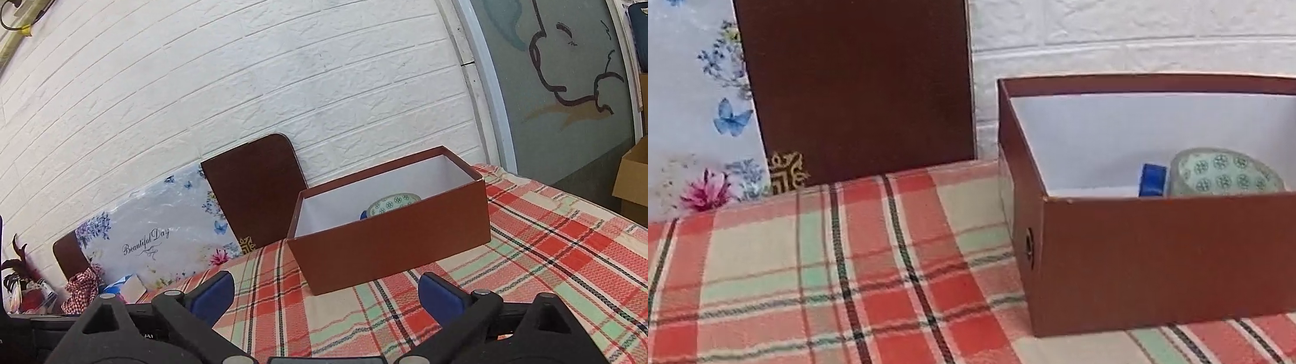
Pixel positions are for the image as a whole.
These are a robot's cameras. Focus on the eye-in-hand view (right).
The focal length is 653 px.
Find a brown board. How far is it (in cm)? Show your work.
Position in the image: (853, 57)
Opposite edges: (746, 68), (969, 33)
Apparent size = sqrt((969 - 746)^2 + (68 - 33)^2) = 226 px
True size: about 20.7 cm
Distance = focal length * true size / apparent size = 653 * 20.7 / 226 = 59.8 cm
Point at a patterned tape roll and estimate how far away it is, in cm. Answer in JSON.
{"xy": [1220, 174], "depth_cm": 45.2}
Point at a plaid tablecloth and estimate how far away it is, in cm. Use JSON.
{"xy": [827, 354], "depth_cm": 41.6}
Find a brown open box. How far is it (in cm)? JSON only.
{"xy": [1211, 257], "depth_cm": 36.6}
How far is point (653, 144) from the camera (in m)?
0.572
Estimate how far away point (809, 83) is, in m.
0.575
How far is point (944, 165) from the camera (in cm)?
63.3
